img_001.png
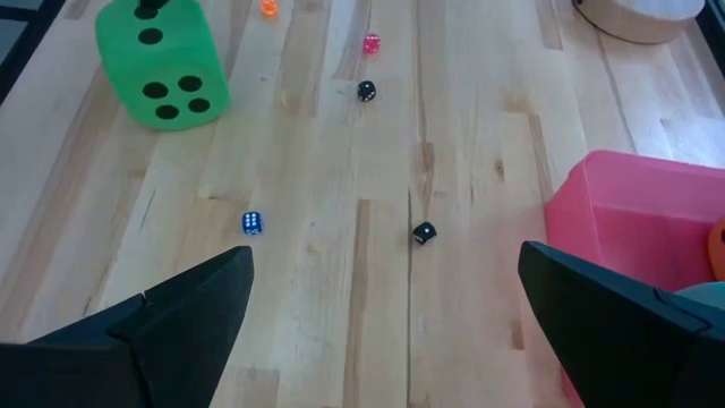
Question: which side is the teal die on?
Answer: left

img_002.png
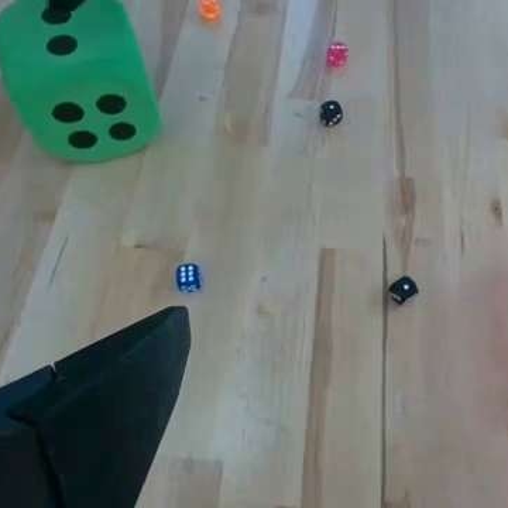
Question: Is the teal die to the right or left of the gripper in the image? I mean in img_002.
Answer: left

